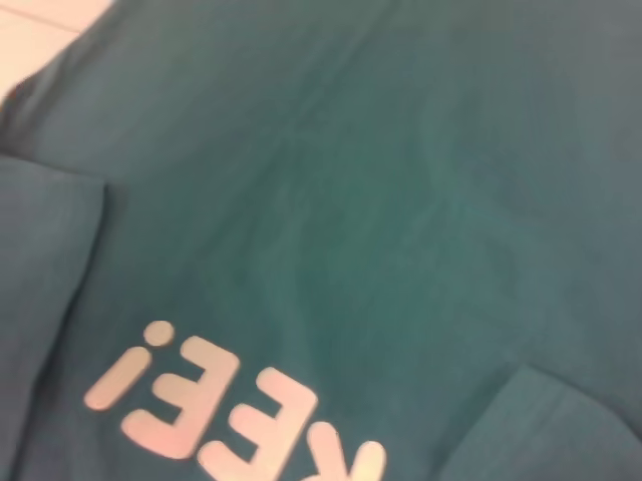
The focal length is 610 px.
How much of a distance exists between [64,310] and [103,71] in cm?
18.0

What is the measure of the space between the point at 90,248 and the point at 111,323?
50 millimetres

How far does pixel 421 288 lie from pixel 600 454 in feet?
0.345

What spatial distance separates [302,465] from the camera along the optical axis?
0.864 feet

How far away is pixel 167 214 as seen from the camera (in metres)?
0.343

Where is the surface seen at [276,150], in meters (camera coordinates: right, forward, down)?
(-0.030, 0.362, -0.055)

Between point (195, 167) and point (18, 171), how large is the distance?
108 millimetres

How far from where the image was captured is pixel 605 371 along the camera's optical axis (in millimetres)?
274

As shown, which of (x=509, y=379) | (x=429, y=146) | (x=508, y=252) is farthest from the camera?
(x=429, y=146)

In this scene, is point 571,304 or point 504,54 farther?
point 504,54

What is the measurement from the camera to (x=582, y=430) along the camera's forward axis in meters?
0.261

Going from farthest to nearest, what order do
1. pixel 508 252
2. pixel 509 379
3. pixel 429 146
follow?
pixel 429 146, pixel 508 252, pixel 509 379

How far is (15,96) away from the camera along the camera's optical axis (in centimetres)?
40.7

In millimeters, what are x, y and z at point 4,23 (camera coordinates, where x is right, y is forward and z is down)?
(-239, 453, -163)

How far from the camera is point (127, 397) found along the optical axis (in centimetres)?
28.7

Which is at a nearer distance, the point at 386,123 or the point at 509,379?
the point at 509,379

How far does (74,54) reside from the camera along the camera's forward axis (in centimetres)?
42.6

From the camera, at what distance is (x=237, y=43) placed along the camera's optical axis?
1.369 ft

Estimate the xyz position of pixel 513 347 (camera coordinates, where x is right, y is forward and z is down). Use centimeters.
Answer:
(8.6, 28.3, 4.8)

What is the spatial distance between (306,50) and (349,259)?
166mm

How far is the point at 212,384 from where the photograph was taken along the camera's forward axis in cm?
28.7

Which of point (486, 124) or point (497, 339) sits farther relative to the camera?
point (486, 124)

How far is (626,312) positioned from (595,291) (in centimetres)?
1.6
